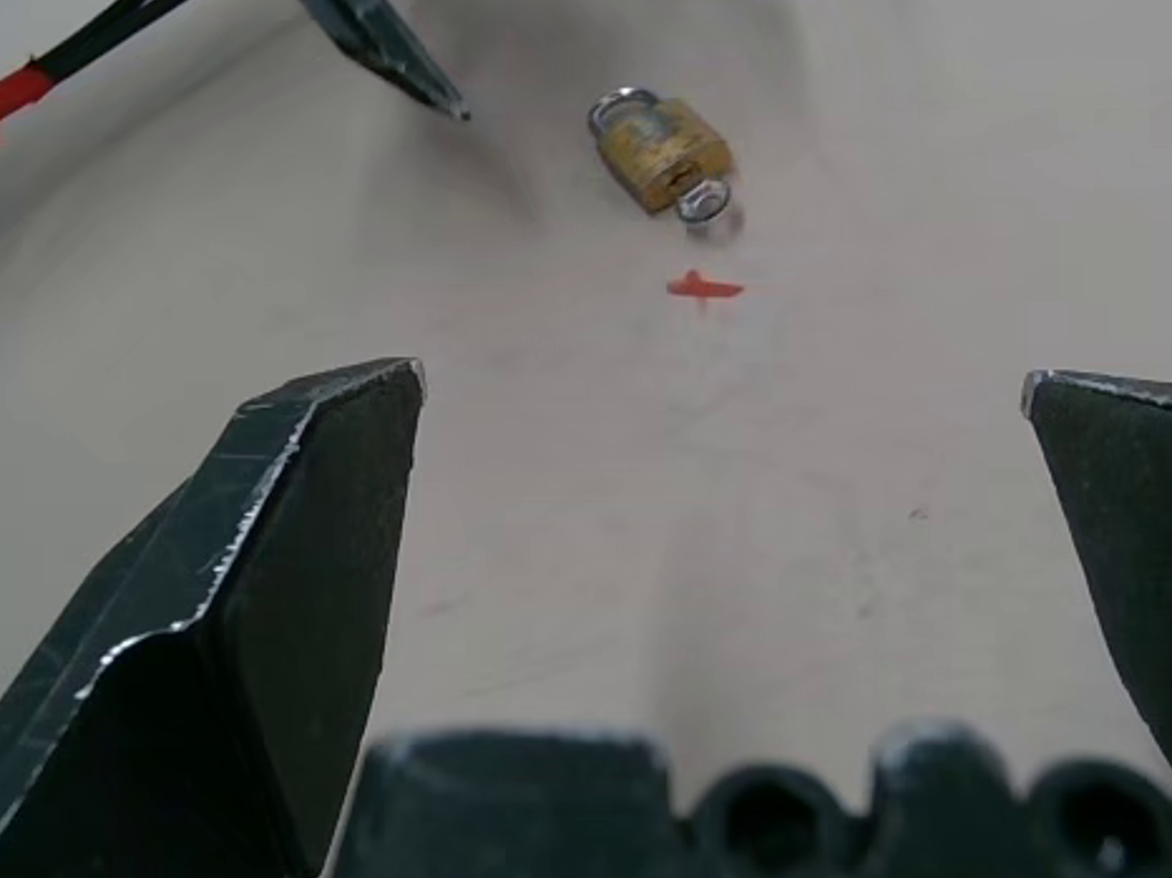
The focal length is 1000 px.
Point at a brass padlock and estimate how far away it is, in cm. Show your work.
Position in the image: (662, 152)
Endpoints: (610, 166), (698, 117)
Size in the image = sqrt((698 - 610)**2 + (166 - 117)**2) = 101 px
Physical size ~ 2.3 cm
Distance = focal length * physical size / size in the image = 1000 * 2.3 / 101 = 22.8 cm
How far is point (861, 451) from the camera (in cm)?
17.2
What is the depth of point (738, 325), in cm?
19.5
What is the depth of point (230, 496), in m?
0.065
